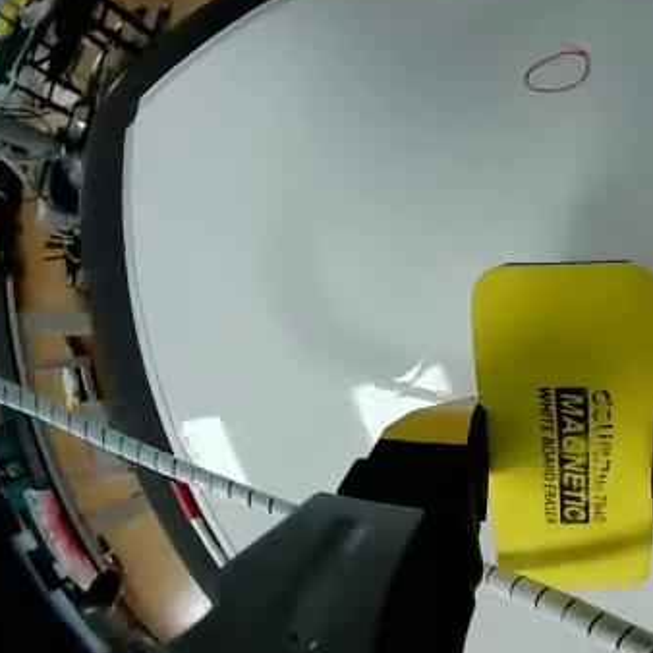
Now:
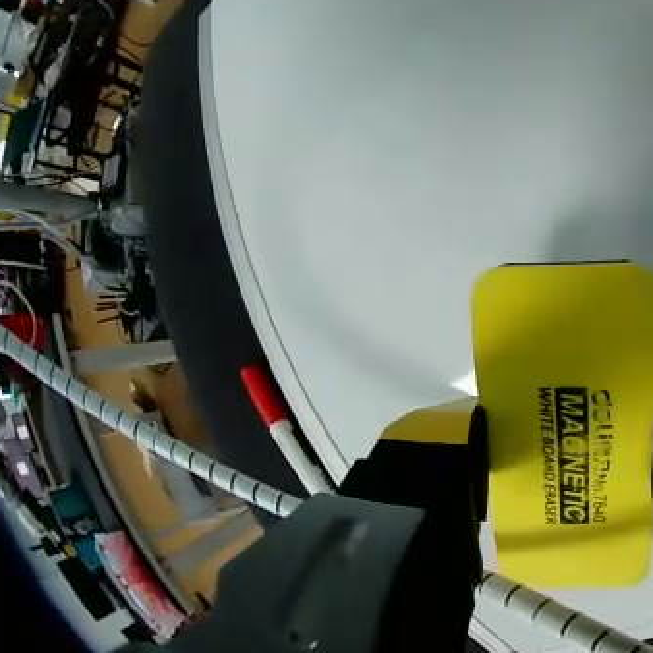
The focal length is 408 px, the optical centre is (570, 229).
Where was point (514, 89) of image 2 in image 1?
[332, 405]
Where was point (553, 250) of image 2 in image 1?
hidden
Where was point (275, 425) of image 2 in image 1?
[195, 519]
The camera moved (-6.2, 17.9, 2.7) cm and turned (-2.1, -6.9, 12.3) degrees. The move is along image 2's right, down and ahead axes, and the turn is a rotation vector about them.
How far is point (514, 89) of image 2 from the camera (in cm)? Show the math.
Match in image 1: (332, 405)
Lens distortion: too large to triangulate
Depth by eye ≈ 17.6 cm
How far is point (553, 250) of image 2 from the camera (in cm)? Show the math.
Match in image 1: hidden, so can't triangulate
Depth by eye ≈ 16.7 cm
